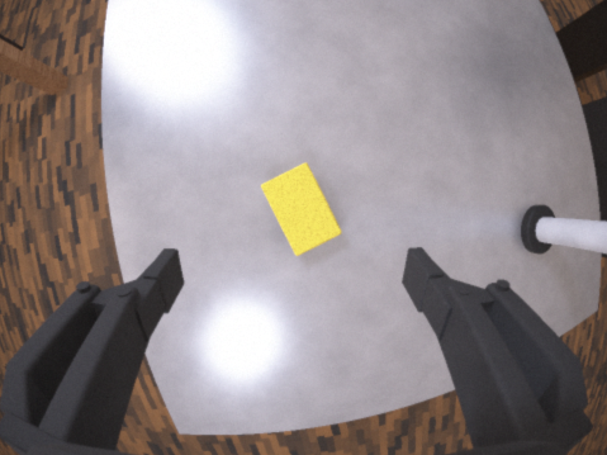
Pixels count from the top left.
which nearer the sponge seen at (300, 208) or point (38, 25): sponge seen at (300, 208)
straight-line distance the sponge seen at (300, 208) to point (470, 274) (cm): 30.3
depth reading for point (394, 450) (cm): 134.2
